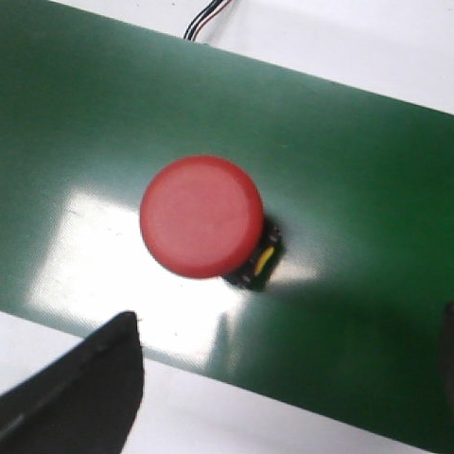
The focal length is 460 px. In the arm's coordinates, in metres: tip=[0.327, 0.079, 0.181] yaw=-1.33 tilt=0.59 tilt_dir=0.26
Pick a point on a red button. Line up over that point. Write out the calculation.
Red button: at (201, 213)
Going straight down, the gripper lands at: (301, 335)
Offset right in the picture ≈ -0.027 m
Offset up in the picture ≈ 0.037 m
Picture right, in the arm's axes = (cos(yaw), sin(yaw)) = (cos(-1.33), sin(-1.33)) = (0.238, -0.971)
Picture up, in the arm's axes = (-sin(yaw), cos(yaw)) = (0.971, 0.238)
Move = offset right × picture right + offset up × picture up = -0.027 × (0.238, -0.971) + 0.037 × (0.971, 0.238) = (0.030, 0.035) m
Target = tip + move = (0.327, 0.079) + (0.030, 0.035) = (0.357, 0.114) m
Length of the move = √(0.030² + 0.035²) = 0.046 m
Lined up before the move (within 0.02 m)? 0.046 ≥ 0.02, so no
